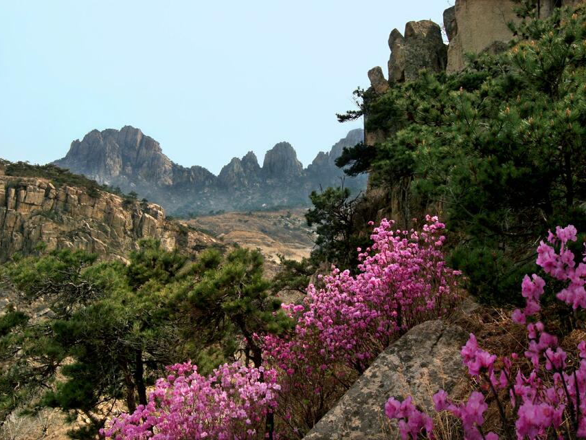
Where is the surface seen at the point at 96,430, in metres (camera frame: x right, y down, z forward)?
(-5.13, 5.47, 9.55)

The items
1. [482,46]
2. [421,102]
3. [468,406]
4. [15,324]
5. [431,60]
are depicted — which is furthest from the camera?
[431,60]

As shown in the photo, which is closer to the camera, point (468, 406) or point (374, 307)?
point (468, 406)

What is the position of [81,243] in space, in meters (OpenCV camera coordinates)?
(-23.23, 2.53, 40.14)

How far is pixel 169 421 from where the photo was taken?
470cm

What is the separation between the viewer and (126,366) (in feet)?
28.5

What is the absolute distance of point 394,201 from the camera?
16526 mm

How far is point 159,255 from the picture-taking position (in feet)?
32.6

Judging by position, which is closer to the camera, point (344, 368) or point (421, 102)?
point (344, 368)

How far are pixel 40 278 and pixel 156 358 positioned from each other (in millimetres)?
3568

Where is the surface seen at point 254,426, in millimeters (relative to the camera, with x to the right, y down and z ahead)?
(-578, 3080, 5556)

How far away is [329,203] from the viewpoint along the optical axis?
58.3 ft

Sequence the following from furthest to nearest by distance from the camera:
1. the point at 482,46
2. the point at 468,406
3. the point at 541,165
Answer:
the point at 482,46
the point at 541,165
the point at 468,406

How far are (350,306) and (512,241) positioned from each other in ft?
7.74

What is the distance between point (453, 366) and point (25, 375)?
32.7 ft

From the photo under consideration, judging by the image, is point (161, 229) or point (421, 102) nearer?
point (421, 102)

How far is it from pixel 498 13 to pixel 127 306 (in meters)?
23.7

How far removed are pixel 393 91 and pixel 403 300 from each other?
974 centimetres

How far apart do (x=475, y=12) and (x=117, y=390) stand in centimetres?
2492

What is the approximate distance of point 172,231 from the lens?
177 feet

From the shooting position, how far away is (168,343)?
30.0 feet

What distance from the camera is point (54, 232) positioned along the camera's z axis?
39.9 m

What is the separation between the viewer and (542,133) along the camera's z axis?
12.1 ft
